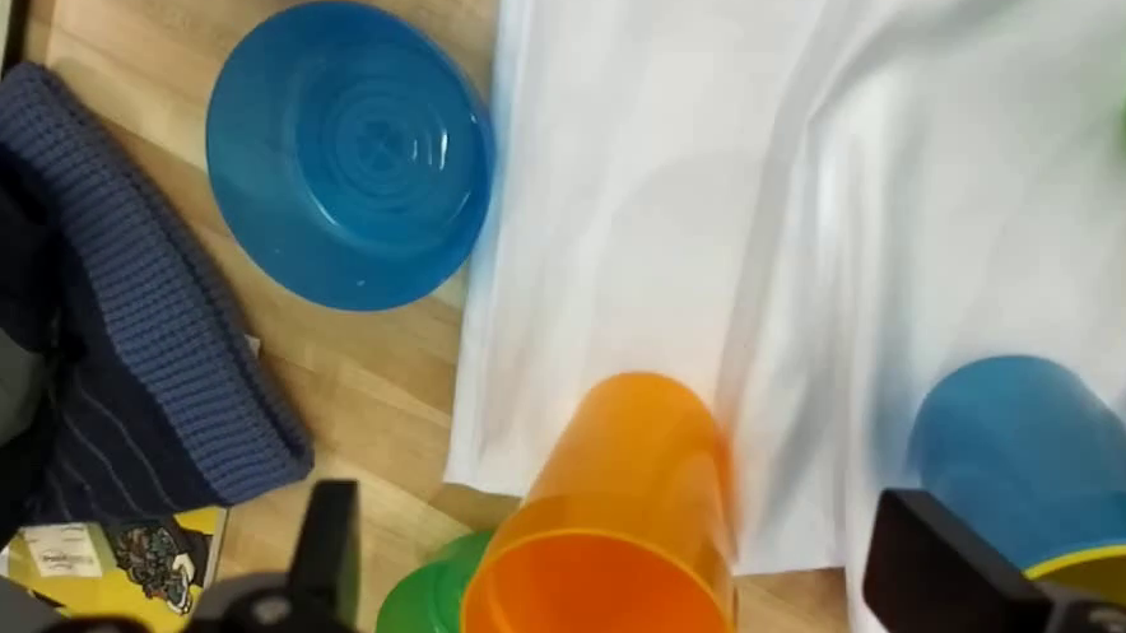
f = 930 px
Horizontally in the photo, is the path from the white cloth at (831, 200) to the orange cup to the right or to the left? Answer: left
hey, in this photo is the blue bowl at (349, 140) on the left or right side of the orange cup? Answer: left
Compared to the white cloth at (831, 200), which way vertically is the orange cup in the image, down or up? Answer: down
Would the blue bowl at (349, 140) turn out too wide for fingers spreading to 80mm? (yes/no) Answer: Yes.
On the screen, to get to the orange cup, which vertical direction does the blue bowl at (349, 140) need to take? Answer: down
